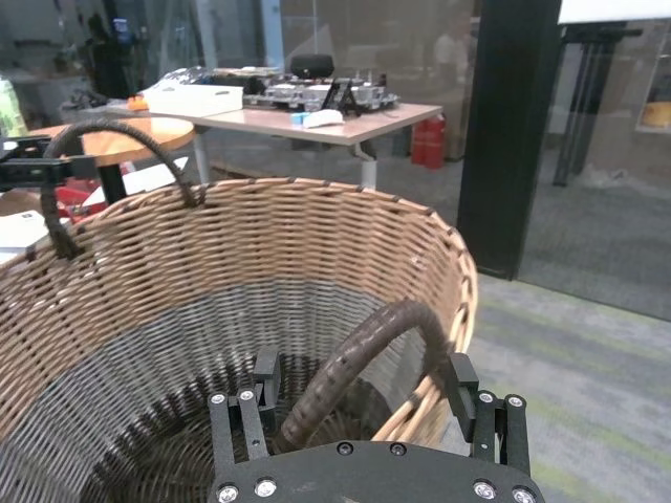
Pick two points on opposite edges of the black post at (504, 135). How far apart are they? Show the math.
Actual span ≈ 28.1 cm
Edge pixels: (467, 131), (542, 140)
Apparent span = √((542 − 467)² + (140 − 131)²) = 76 px
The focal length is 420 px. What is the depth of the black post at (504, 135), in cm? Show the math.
Depth = focal length × actual span / apparent span = 420 × 28.1 / 76 = 155.3 cm
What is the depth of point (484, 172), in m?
1.705
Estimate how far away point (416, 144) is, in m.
1.898
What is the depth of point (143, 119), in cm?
152.1
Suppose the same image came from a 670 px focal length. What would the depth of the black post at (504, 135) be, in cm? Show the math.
Depth = focal length × actual span / apparent span = 670 × 28.1 / 76 = 247.7 cm
